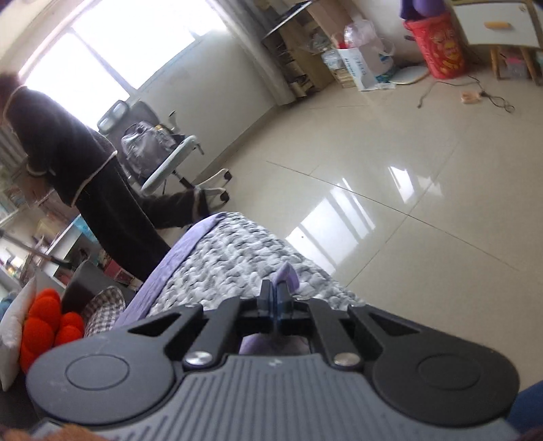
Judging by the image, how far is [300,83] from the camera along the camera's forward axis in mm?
1897

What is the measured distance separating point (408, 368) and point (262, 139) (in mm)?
2048

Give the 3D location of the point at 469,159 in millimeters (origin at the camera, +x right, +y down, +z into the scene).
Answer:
(591, -196, 571)

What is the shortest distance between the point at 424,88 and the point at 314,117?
0.80m

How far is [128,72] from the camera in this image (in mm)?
1649

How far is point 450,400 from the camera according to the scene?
1.32 inches

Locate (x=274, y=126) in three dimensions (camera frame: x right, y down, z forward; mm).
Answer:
(11, -841, 2031)

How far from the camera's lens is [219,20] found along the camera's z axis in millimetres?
1673

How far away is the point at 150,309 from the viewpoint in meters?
0.37

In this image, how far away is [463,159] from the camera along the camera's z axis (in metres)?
0.59

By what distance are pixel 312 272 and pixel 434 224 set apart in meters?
0.48

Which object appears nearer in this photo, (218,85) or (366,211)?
(366,211)

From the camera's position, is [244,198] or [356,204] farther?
[244,198]

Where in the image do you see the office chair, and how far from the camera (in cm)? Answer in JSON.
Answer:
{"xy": [160, 153], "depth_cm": 143.6}

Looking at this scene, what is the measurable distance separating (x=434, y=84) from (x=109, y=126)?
2.10 metres

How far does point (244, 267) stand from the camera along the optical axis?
0.30 meters

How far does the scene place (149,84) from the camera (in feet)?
5.73

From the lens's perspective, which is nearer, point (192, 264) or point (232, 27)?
point (192, 264)
